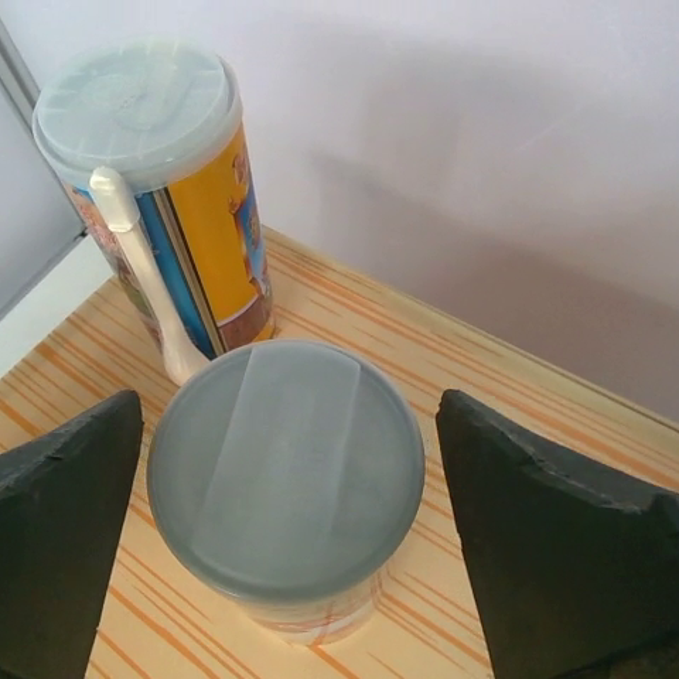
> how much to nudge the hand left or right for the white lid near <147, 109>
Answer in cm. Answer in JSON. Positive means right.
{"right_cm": -4.3}
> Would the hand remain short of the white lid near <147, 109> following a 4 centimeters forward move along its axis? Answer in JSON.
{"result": true}
